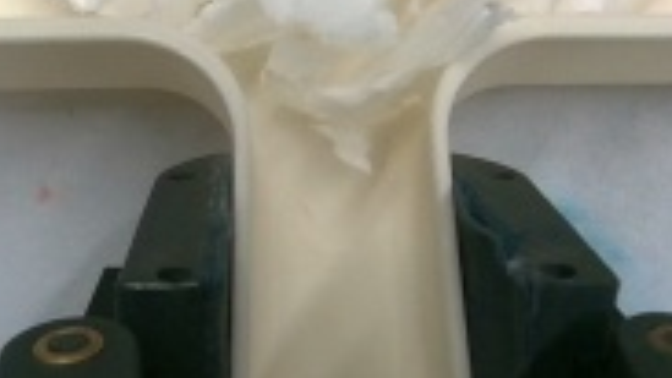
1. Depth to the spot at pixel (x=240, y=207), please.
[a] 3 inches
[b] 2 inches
[a] 3 inches
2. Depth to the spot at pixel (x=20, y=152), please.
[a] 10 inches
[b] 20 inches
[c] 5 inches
[c] 5 inches
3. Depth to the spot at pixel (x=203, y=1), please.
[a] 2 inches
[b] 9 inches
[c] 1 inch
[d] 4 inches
[d] 4 inches
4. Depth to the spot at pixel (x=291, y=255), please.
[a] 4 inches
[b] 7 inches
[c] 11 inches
[a] 4 inches
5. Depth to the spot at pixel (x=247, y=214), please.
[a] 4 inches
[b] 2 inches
[a] 4 inches
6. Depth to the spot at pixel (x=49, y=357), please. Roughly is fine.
3 inches
